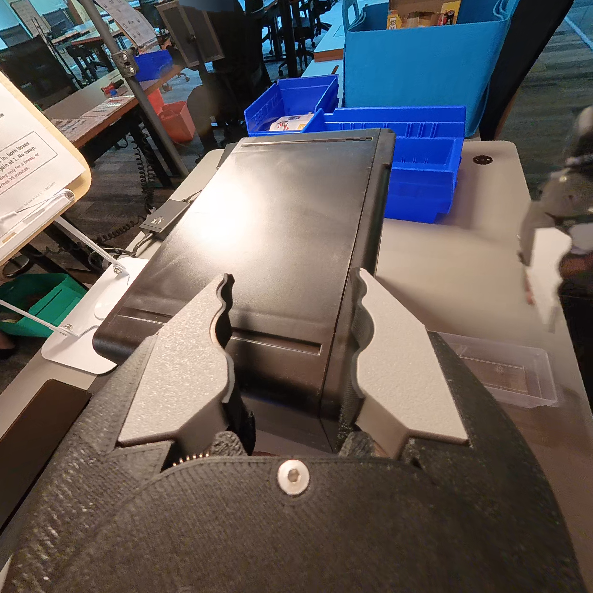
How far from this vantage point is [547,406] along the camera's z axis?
283mm

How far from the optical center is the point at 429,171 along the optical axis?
393mm

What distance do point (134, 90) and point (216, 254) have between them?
0.620 metres

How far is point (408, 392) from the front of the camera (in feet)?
0.231

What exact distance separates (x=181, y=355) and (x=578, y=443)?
1.263ft

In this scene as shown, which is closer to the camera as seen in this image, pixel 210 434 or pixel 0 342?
pixel 210 434

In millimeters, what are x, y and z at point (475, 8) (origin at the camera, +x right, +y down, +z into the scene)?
(515, -832, 783)

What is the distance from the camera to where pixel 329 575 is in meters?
0.039

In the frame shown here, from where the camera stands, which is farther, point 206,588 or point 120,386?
point 120,386

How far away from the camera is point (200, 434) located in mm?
65

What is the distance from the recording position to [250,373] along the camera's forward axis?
0.423 ft

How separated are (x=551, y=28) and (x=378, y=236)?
1289mm

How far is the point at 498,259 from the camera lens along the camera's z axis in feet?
1.318

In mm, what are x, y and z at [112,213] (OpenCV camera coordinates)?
(-1661, -741, 2322)

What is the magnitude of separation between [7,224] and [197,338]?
45.2cm

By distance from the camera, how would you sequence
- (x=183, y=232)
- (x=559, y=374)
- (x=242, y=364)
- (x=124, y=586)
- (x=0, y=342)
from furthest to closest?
(x=0, y=342) → (x=559, y=374) → (x=183, y=232) → (x=242, y=364) → (x=124, y=586)

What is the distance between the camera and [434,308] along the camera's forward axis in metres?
0.370

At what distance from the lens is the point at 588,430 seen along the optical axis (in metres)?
0.266

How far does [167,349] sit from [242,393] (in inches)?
2.37

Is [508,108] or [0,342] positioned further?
[0,342]

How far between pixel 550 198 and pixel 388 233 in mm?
223

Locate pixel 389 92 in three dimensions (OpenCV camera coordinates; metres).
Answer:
(0.264, -0.589, 0.772)

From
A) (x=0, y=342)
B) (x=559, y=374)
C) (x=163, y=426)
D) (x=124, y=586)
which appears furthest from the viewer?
(x=0, y=342)
